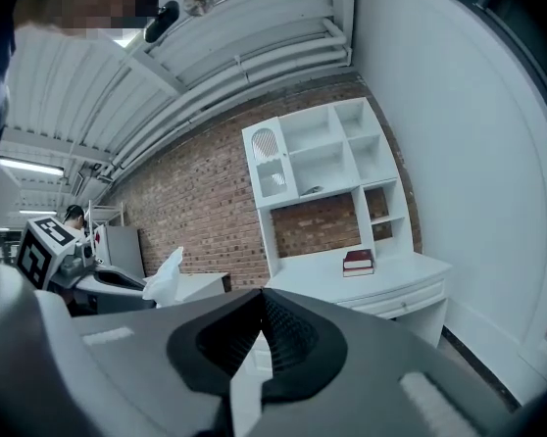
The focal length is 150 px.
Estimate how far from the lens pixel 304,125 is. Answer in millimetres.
approx. 1125 millimetres
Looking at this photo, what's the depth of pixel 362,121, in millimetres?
approx. 965 millimetres
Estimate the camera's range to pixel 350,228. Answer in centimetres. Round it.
approx. 116 centimetres
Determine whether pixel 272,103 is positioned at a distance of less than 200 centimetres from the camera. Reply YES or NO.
YES
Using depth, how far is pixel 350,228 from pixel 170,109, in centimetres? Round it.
approx. 213 centimetres
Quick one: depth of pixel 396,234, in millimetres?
approx. 930 millimetres
